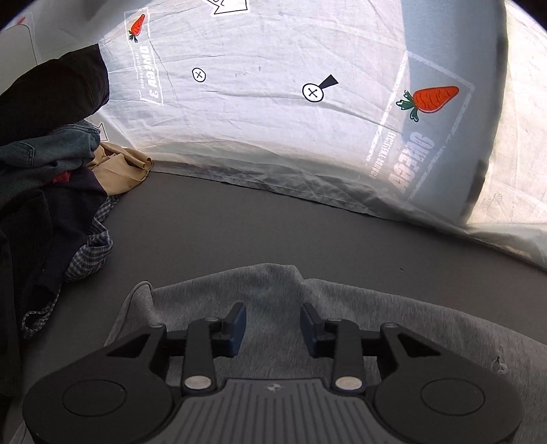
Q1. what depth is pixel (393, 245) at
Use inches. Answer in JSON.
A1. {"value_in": 11.1}

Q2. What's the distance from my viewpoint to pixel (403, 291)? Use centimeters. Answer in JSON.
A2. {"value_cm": 23.6}

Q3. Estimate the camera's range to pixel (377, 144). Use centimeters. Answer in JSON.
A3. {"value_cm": 28.2}

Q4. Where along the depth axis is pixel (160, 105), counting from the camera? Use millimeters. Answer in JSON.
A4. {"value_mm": 415}

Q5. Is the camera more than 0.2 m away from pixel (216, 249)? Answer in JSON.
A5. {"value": true}

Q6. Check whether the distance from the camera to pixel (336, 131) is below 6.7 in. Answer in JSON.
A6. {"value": false}

